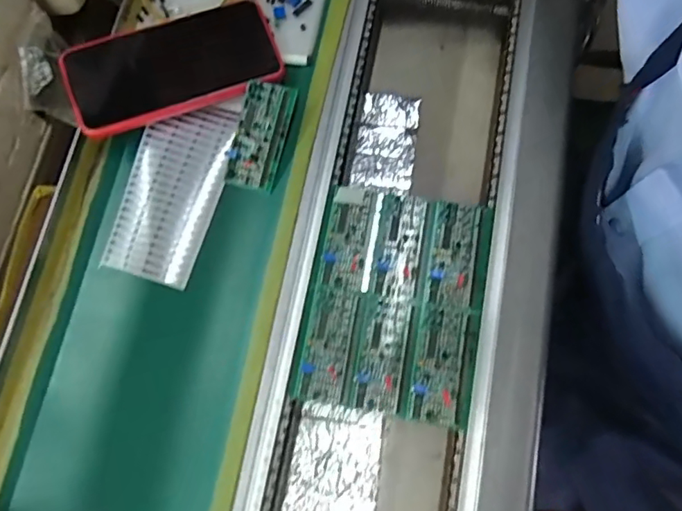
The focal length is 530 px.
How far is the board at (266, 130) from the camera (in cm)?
41.8
